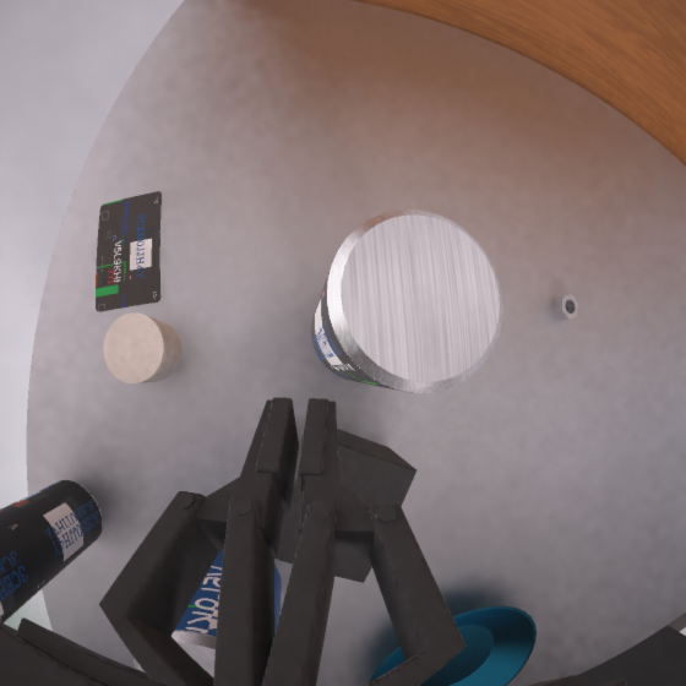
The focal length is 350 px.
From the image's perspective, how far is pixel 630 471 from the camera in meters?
0.265

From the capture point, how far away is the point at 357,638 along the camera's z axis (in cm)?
21.8

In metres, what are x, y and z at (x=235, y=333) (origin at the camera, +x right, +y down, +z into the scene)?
(-0.070, -0.006, 0.225)

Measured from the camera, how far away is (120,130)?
0.221 meters

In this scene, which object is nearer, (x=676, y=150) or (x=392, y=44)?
(x=392, y=44)

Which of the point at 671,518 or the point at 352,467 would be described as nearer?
the point at 352,467

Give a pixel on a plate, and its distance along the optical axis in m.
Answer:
(485, 652), 0.227 m

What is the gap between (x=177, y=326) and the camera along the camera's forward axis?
21.9 cm

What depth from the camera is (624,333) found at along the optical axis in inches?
10.71

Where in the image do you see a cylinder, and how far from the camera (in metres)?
(141, 349), 0.182 metres

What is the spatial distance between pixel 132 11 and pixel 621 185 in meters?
2.449

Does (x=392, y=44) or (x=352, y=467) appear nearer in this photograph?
(x=352, y=467)

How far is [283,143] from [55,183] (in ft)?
4.934

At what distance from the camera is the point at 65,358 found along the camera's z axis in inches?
8.07

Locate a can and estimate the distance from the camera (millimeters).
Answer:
(408, 304), 114 millimeters

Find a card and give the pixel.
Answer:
(129, 252)

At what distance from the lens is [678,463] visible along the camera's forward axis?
280 mm

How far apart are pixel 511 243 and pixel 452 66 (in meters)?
0.199

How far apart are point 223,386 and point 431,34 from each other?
0.403 metres

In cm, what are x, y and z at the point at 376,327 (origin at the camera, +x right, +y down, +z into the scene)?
(1.1, -0.5, 11.2)

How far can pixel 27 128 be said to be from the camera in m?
1.015

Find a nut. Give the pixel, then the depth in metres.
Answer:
(570, 308), 0.258 metres
